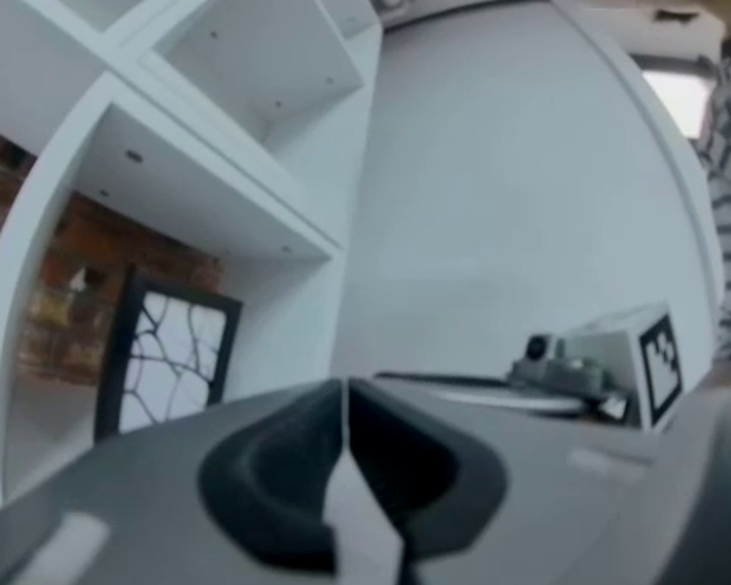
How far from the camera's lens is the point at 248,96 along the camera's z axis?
0.35 metres

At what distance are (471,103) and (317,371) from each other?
0.87m

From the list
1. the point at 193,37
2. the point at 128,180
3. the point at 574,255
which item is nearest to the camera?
the point at 128,180

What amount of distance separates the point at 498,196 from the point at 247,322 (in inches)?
24.26

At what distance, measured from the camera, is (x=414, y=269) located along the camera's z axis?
60.6cm

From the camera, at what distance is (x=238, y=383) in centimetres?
31.8

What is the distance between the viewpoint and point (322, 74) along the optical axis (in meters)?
0.33

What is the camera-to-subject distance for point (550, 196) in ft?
1.72

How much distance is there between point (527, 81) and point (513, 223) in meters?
0.56

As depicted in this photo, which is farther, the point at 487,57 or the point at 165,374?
the point at 487,57

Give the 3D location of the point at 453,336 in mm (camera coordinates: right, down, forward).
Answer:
(191, 97, 546)

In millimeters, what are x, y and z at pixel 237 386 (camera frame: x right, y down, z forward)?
(-172, 134, 318)

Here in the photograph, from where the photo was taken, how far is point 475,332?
1.744 ft

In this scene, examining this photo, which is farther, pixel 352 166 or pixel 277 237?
pixel 352 166

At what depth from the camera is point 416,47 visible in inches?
31.06

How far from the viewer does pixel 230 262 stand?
0.37 m

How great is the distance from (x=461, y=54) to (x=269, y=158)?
3.472ft

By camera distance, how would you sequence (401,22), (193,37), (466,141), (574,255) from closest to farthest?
(193,37), (574,255), (466,141), (401,22)

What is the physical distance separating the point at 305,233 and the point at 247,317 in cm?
16.6

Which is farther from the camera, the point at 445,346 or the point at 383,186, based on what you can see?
the point at 383,186

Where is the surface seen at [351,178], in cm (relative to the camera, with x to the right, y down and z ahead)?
(-1.8, -15.6, 32.3)

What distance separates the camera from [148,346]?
146mm

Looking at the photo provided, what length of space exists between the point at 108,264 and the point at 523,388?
1.689 ft
